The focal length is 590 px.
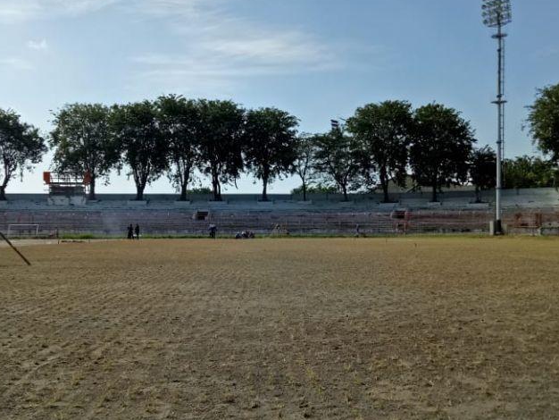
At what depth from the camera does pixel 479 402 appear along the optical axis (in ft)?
17.1

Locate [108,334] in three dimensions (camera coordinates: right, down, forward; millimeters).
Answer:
(-2428, 1774, 8294)

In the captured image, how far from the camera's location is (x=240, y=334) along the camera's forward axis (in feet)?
27.3

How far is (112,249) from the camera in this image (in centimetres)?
3374

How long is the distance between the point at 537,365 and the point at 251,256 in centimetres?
2043

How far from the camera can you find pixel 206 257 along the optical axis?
25.8m

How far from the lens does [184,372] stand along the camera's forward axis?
6.26 meters

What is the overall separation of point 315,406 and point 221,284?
9.73 meters

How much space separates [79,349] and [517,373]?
5.15m

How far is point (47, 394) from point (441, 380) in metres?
3.85

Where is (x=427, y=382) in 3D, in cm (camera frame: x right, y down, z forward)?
(148, 173, 582)

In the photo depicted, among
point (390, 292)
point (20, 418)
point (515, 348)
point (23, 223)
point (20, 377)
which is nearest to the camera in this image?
point (20, 418)

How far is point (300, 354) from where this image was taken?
706 centimetres

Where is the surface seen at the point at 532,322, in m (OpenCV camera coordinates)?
(3.96, 1.76, 9.11)

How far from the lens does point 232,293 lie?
12.9m

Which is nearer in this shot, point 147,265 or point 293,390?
point 293,390

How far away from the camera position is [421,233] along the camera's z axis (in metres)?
67.0

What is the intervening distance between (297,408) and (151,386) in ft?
5.15

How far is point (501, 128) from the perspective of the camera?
57.2 meters

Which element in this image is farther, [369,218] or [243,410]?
[369,218]

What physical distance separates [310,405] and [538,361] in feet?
10.1

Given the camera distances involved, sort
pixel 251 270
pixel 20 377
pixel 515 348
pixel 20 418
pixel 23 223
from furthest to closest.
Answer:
pixel 23 223, pixel 251 270, pixel 515 348, pixel 20 377, pixel 20 418
